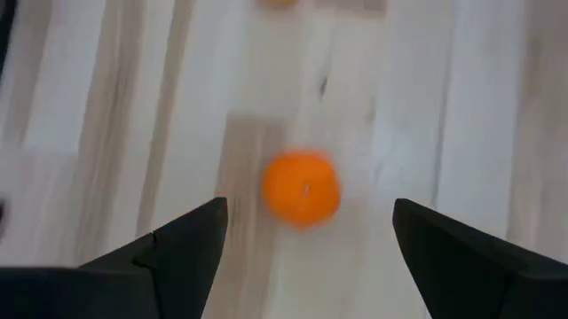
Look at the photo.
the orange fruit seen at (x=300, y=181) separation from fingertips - 3.5 centimetres
